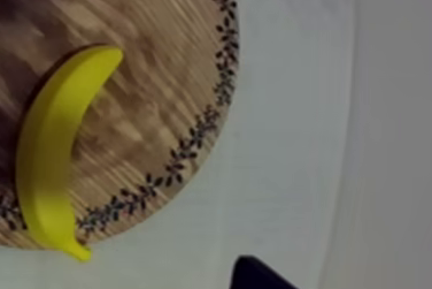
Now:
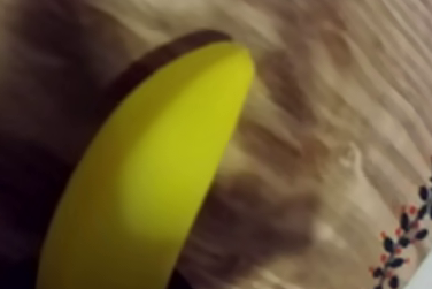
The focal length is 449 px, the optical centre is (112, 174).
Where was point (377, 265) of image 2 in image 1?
[167, 164]
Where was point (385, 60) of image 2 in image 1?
[171, 65]
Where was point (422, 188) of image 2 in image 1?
[191, 129]
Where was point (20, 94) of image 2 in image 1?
[26, 43]
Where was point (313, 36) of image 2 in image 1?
[138, 48]
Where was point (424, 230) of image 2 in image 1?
[194, 153]
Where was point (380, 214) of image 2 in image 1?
[168, 137]
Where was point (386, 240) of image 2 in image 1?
[172, 151]
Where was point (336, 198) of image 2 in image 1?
[144, 122]
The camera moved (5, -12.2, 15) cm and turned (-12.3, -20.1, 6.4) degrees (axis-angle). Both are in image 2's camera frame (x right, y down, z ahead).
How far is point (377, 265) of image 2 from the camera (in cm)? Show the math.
Match in image 1: (167, 164)
Lens distortion: too large to triangulate
Estimated depth ~ 14.5 cm
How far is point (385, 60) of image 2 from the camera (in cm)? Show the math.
Match in image 1: (171, 65)
Lens distortion: too large to triangulate
Estimated depth ~ 12.3 cm
